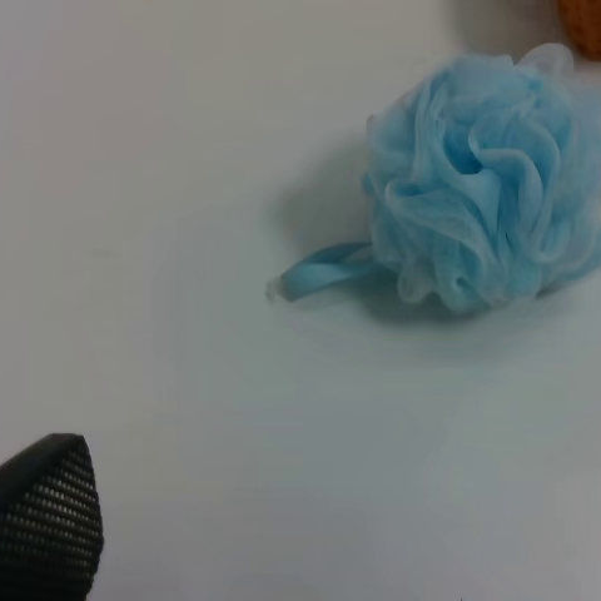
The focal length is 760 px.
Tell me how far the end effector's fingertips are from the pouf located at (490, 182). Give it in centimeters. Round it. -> About 25 cm from the pouf located at (490, 182).
